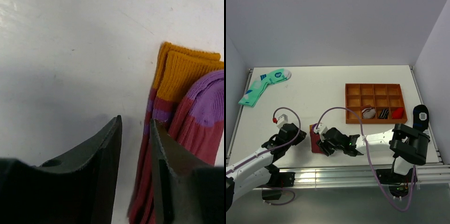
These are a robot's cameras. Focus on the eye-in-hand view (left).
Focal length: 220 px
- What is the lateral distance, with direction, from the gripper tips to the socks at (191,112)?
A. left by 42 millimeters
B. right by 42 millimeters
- B
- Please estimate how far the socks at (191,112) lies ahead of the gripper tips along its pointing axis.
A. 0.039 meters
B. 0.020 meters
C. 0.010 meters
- B
